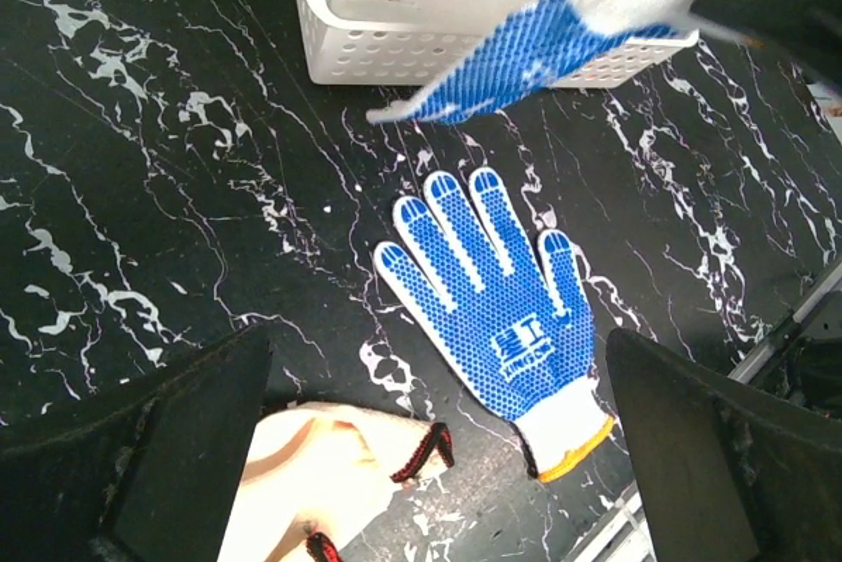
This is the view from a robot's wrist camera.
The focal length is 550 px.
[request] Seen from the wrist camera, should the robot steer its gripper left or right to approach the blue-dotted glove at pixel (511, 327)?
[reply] right
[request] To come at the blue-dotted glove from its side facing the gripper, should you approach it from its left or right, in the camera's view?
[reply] left
